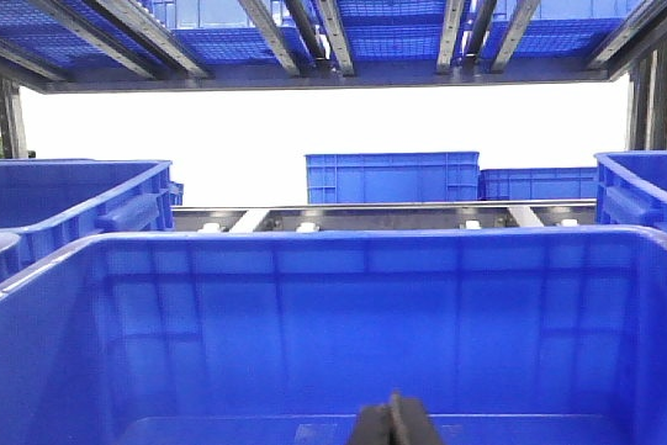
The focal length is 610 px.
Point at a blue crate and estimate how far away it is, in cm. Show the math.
Location: (414, 178)
Opposite edges: (307, 179), (478, 176)
Size in the image = √((478 - 307)² + (179 - 176)²) = 171 px
Physical size ≈ 42.6 cm
Depth = focal length × physical size / size in the image = 610 × 42.6 / 171 = 152.0 cm
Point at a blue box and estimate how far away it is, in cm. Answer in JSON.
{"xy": [499, 184], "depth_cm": 185.9}
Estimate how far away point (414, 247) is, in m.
0.453
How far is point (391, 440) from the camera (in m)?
0.097
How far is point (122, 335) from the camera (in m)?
0.480
